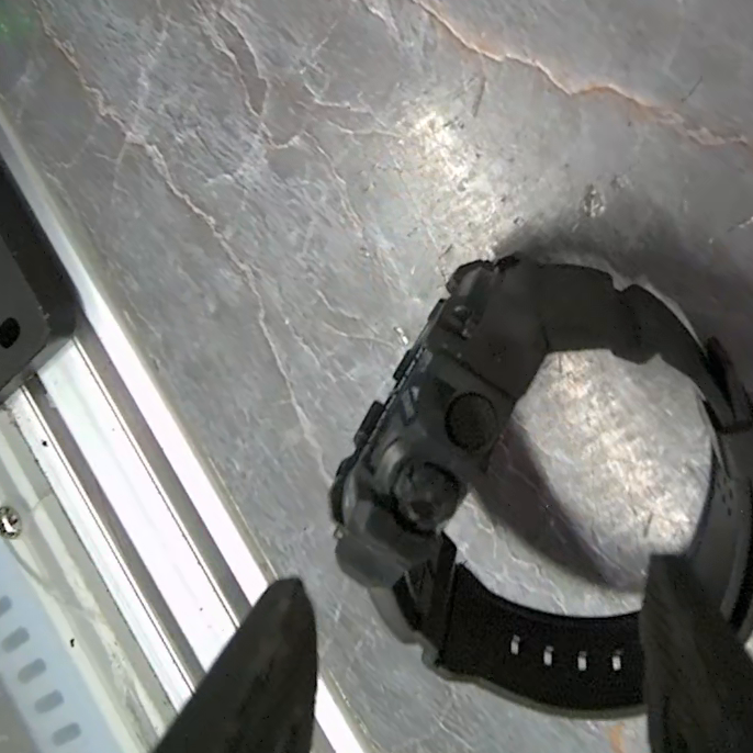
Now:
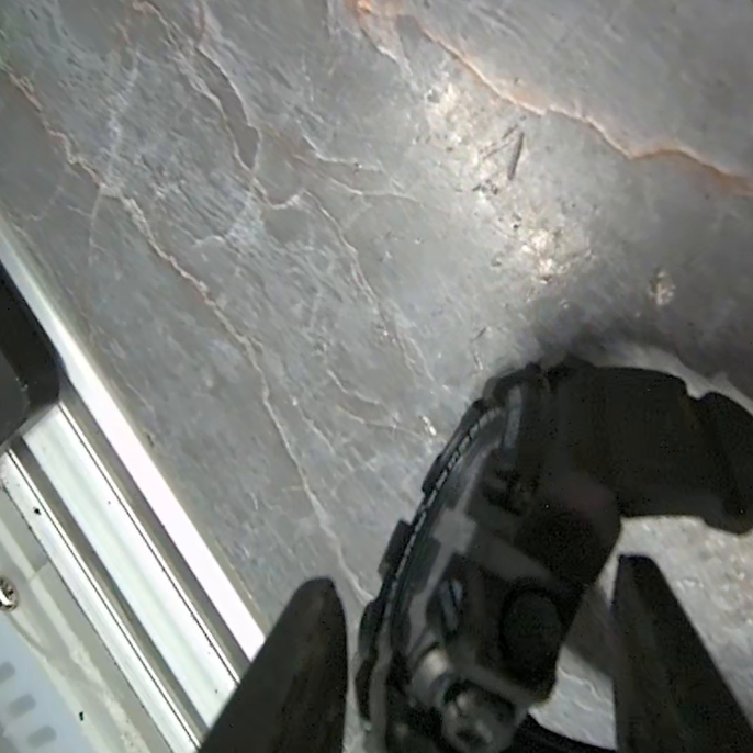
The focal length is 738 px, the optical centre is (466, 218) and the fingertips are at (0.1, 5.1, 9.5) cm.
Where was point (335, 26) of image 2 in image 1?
out of view
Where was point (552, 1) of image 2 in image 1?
out of view
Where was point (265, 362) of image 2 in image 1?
[262, 286]
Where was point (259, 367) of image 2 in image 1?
[257, 291]
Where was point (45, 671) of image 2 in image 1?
[41, 600]
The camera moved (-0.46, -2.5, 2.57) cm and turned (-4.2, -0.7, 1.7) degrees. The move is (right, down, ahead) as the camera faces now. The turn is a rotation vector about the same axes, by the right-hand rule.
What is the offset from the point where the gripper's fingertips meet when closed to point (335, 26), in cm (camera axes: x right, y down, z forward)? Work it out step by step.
Match in image 1: out of view, so can't triangulate
Estimated depth ≈ 13.2 cm
Right of the camera ≈ -2.3 cm
Down from the camera ≈ -3.2 cm
Offset = (right, down, depth) - fingertips = (-2.3, -3.2, 13.2) - (0.1, 5.1, 9.5) = (-2.4, -8.3, 3.7) cm
Would closing now pinch that exact spot? no
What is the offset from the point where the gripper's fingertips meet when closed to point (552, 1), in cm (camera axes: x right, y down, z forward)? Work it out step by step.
Match in image 1: out of view, so can't triangulate
Estimated depth ≈ 11.6 cm
Right of the camera ≈ 1.4 cm
Down from the camera ≈ -3.2 cm
Offset = (right, down, depth) - fingertips = (1.4, -3.2, 11.6) - (0.1, 5.1, 9.5) = (1.3, -8.3, 2.1) cm
Would closing now pinch that exact spot? no
